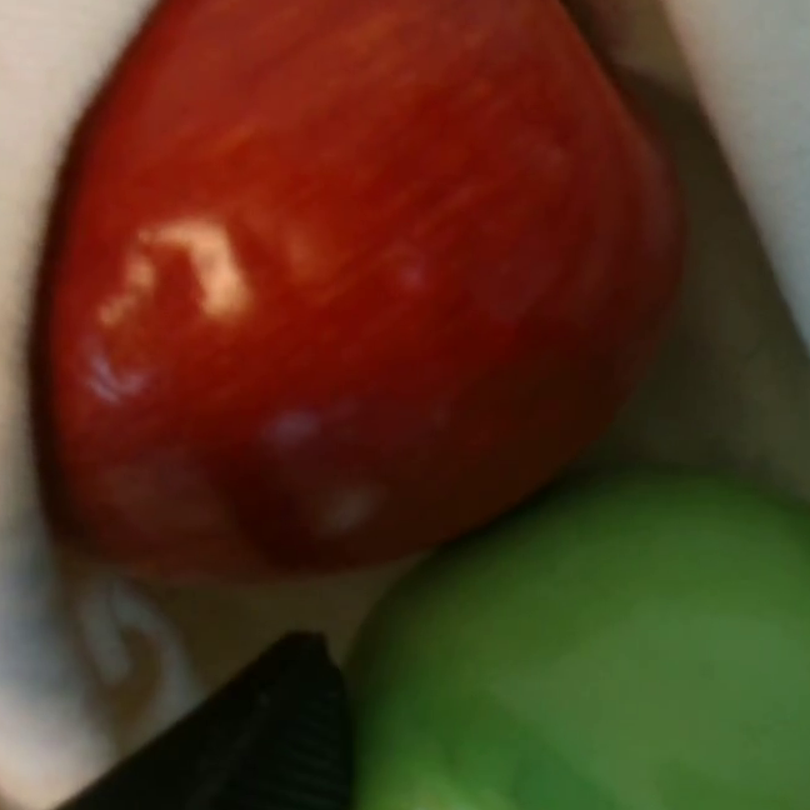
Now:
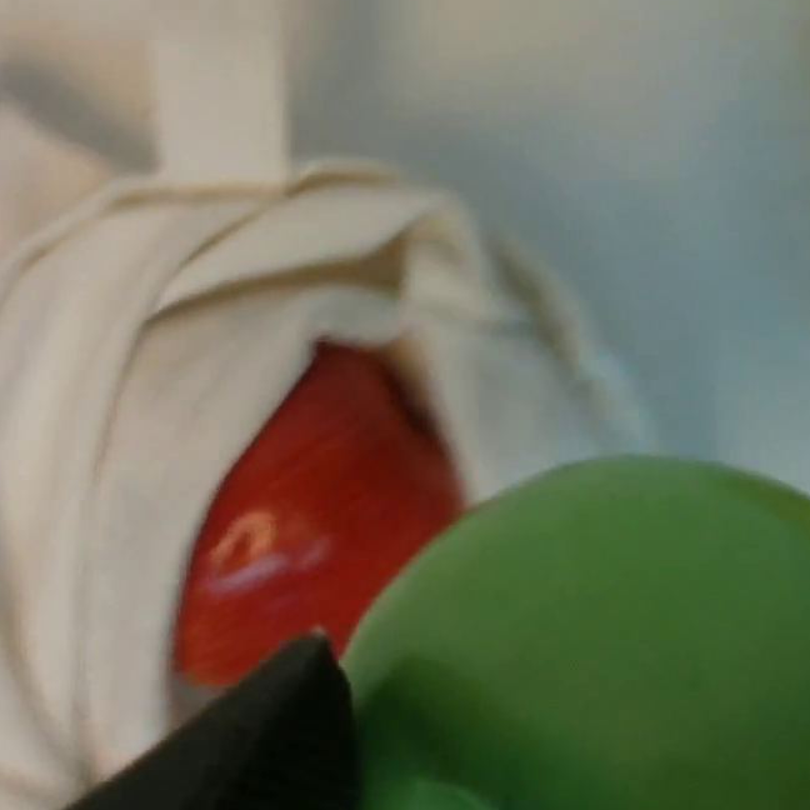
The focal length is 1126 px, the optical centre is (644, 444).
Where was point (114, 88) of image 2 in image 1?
out of view
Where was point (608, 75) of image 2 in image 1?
out of view
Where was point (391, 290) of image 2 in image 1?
out of view
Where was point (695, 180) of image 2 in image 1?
out of view
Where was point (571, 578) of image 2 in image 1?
moved
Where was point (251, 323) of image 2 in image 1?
out of view
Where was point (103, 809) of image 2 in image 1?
on the gripper
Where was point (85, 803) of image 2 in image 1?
on the gripper
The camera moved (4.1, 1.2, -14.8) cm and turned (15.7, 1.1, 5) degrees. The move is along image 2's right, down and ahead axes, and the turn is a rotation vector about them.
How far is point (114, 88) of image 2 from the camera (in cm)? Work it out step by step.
In image 1: out of view, so can't triangulate
Estimated depth ≈ 26.5 cm
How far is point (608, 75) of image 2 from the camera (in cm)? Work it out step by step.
In image 1: out of view, so can't triangulate
Estimated depth ≈ 29.3 cm
